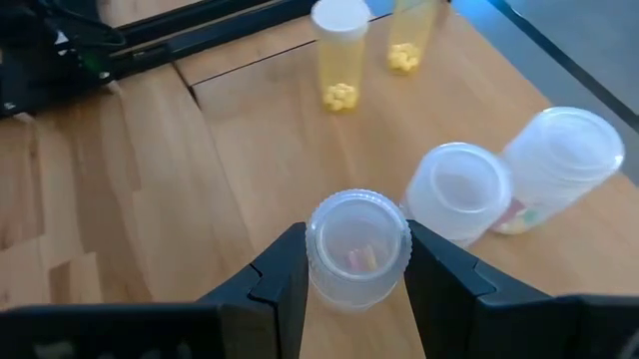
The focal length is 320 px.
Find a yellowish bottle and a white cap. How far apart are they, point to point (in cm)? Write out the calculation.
Yellowish bottle: pixel (409, 26), depth ≈ 18.5 cm
White cap: pixel (340, 16), depth ≈ 14.8 cm
Gap across the image ≈ 4.3 cm
Depth gap = 18.5 − 14.8 = 3.7 cm
Straight-line distance = √(gap across the image² + depth gap²) = √(4.3² + 3.7²) = 5.7 cm
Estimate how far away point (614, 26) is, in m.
1.50
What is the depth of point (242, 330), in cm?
4.3
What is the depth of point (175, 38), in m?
0.43
